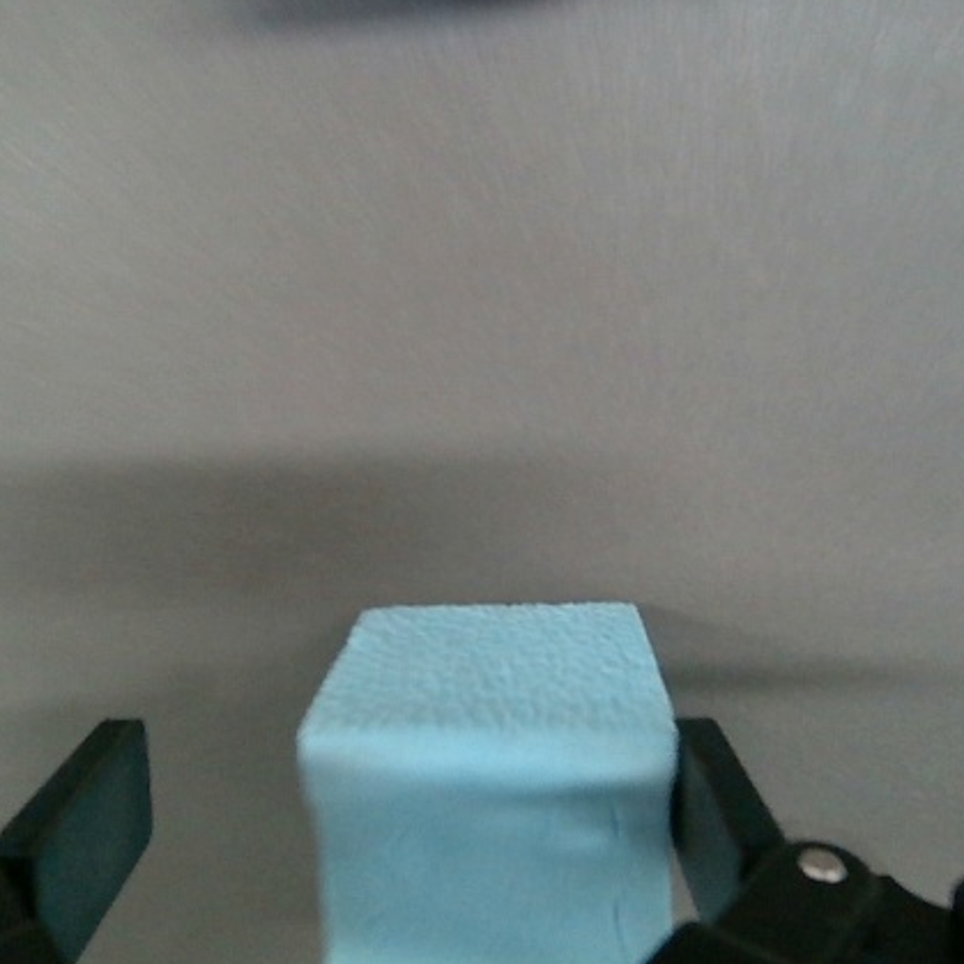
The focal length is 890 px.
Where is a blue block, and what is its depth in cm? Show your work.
Pixel: (486, 744)
Edge pixels: (307, 793), (668, 793)
Span in the image = 668 - 307 = 361 px
Physical span ≈ 5.7 cm
Depth = focal length × physical span / span in the image = 890 × 5.7 / 361 = 14.1 cm
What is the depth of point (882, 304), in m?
0.185
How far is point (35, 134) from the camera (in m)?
0.191
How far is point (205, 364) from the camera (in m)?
0.196
